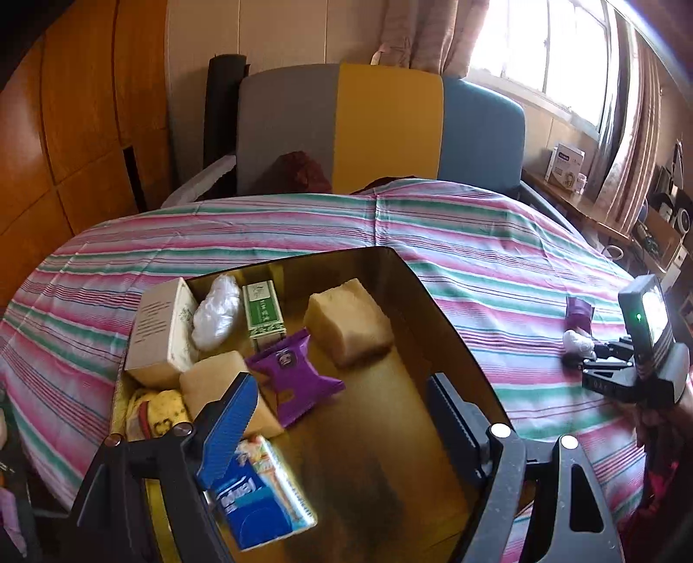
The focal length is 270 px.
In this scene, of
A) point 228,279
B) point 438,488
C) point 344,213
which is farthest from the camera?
point 344,213

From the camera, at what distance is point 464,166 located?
0.815 metres

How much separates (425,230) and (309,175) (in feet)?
1.750

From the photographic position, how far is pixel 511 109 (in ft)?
2.199

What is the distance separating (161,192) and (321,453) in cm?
133.6

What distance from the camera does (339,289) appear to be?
0.817 feet

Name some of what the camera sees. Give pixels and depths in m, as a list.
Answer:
- blue packet (256, 503): 0.125 m
- yellow sponge block (351, 321): 0.226 m
- beige carton (160, 334): 0.182 m
- green carton (262, 310): 0.230 m
- dark box (442, 321): 0.211 m
- purple packet (295, 377): 0.184 m

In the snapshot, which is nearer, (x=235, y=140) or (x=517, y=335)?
(x=517, y=335)

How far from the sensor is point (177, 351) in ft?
0.603

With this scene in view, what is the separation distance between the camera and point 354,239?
386 millimetres

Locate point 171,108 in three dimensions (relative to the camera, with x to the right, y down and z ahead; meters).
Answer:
(-0.851, -0.962, 0.859)

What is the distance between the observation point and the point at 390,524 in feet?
0.451

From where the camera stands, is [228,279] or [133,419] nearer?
[133,419]

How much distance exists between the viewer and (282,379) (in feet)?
0.603

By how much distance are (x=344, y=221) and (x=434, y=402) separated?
0.366 metres

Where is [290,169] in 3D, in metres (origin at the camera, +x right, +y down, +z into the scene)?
(-0.173, -0.444, 0.812)

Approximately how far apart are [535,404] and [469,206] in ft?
1.216

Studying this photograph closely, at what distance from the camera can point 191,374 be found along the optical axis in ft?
0.581
